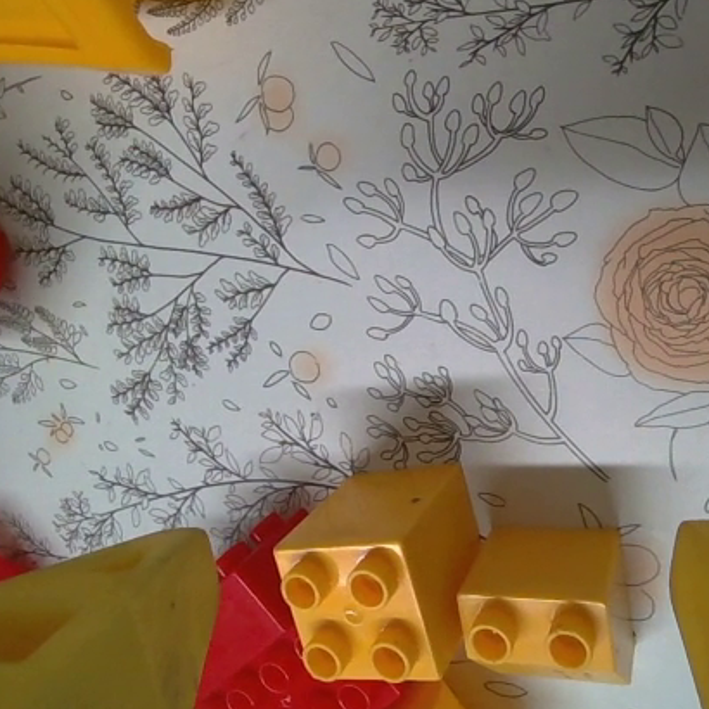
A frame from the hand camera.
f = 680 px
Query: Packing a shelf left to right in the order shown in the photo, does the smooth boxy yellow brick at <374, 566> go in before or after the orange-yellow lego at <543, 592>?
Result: before
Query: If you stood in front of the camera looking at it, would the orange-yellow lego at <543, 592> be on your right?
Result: no
